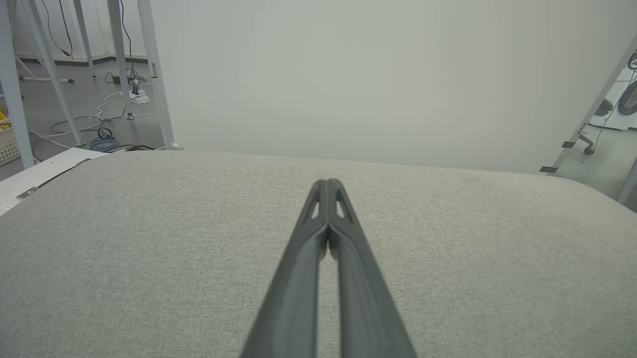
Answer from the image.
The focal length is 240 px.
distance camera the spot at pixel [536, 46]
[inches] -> 22.3 in
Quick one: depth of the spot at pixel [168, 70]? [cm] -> 58.6 cm
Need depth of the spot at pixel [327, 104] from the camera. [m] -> 0.639 m
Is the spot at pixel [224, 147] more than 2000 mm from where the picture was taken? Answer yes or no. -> no
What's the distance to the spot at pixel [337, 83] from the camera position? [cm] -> 60.9 cm
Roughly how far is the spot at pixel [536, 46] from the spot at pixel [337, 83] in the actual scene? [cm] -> 49.5 cm
